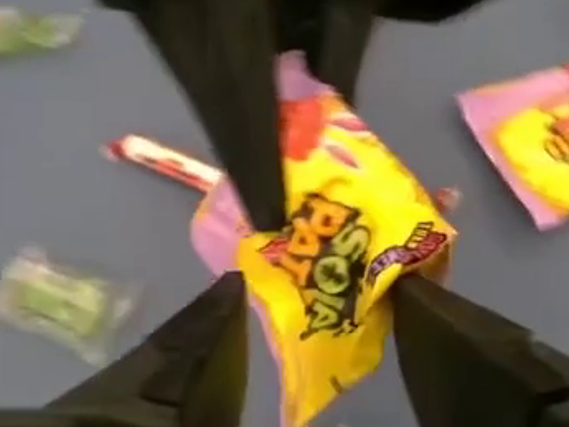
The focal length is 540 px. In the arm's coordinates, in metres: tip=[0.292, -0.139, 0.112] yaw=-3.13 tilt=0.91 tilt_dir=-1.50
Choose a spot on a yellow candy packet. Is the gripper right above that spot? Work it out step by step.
Yellow candy packet: at (335, 267)
Where the gripper would land: (319, 331)
Gap right in the picture ~ 0.004 m
Gap up in the picture ~ 0.012 m
Picture right, in the arm's axes = (cos(yaw), sin(yaw)) = (cos(-3.13), sin(-3.13)) = (-1.000, -0.012)
Picture up, in the arm's axes = (-sin(yaw), cos(yaw)) = (0.012, -1.000)
Move = gap right * picture right + gap up * picture up = 0.004 * (-1.000, -0.012) + 0.012 * (0.012, -1.000) = (-0.004, -0.012) m
Target = tip + move = (0.292, -0.139) + (-0.004, -0.012) = (0.288, -0.151) m
Length of the move = sqrt((-0.004)**2 + (-0.012)**2) = 0.013 m
Lined up (within 0.02 m)? 0.013 < 0.02, so yes
